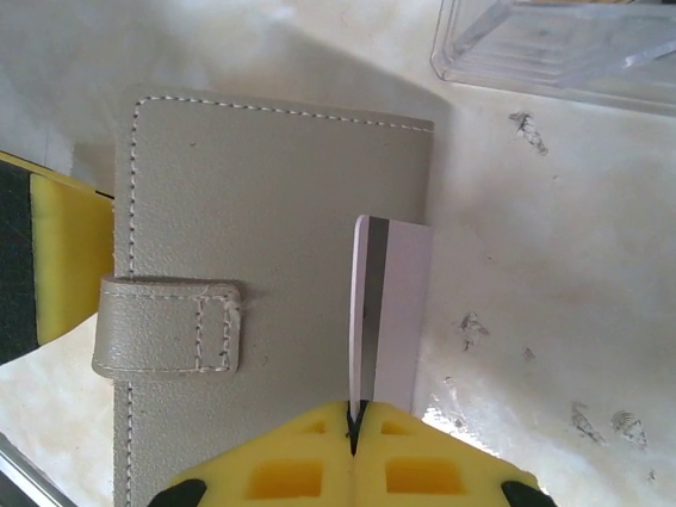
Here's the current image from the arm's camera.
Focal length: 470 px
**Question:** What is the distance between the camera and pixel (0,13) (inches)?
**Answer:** It's roughly 6.6 in from the lens.

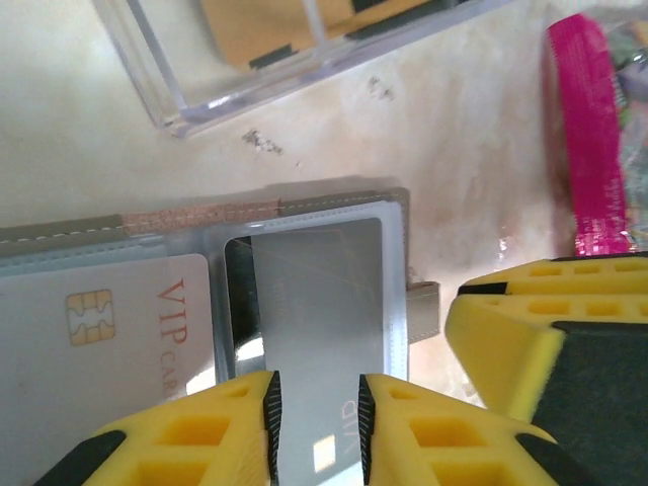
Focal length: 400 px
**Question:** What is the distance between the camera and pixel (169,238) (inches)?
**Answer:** It's roughly 3.9 in from the lens.

